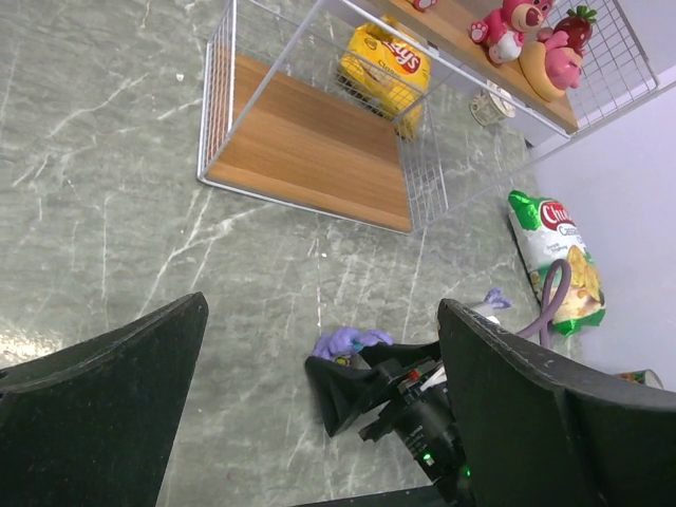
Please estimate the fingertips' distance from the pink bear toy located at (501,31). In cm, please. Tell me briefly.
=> About 28.9 cm from the pink bear toy located at (501,31).
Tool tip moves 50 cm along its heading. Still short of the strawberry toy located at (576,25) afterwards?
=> No.
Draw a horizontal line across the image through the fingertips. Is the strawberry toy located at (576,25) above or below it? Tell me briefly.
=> In the image, the strawberry toy located at (576,25) is above the fingertips.
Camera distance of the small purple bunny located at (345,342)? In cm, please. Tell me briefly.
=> Estimated at 40.2 cm.
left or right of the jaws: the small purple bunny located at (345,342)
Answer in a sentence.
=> I'm going with right.
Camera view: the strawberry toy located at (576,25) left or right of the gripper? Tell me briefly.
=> From what I can see, right.
